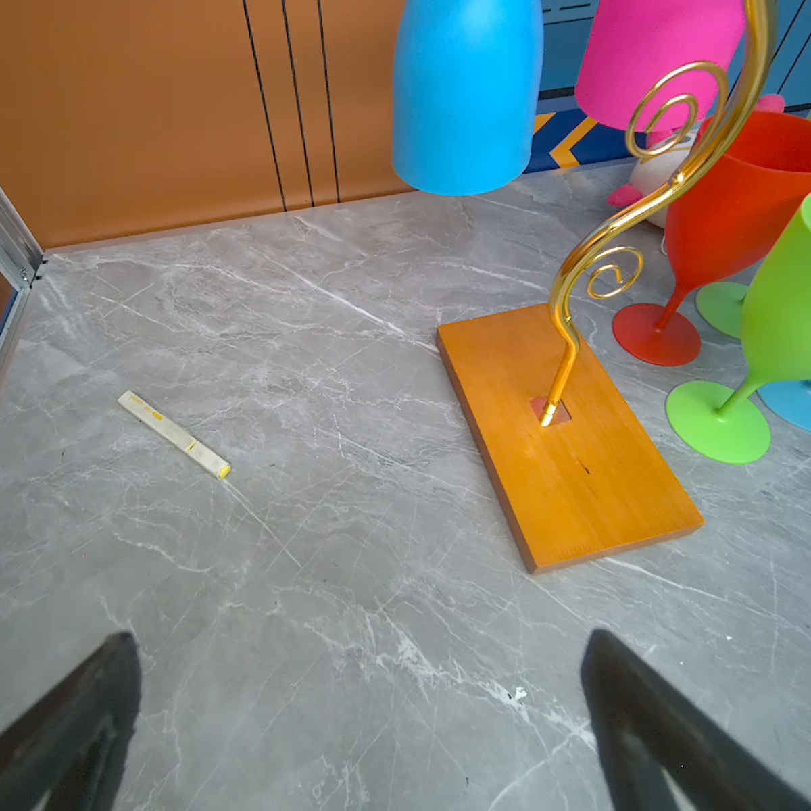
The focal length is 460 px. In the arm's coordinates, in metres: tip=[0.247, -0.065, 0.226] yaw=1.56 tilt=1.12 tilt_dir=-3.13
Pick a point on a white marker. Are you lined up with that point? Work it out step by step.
White marker: pixel (132, 403)
Going straight down, the gripper lands at: (377, 734)
Error right in the picture ≈ -0.213 m
Error up in the picture ≈ 0.231 m
Picture right, in the arm's axes = (cos(yaw), sin(yaw)) = (cos(1.56), sin(1.56)) = (0.011, 1.000)
Picture up, in the arm's axes = (-sin(yaw), cos(yaw)) = (-1.000, 0.011)
Move = error right * picture right + error up * picture up = -0.213 * (0.011, 1.000) + 0.231 * (-1.000, 0.011) = (-0.233, -0.210) m
Target = tip + move = (0.247, -0.065) + (-0.233, -0.210) = (0.014, -0.275) m
Length of the move = sqrt((-0.233)^2 + (-0.210)^2) = 0.314 m
Lined up (within 0.02 m)? 0.314 >= 0.02, so no
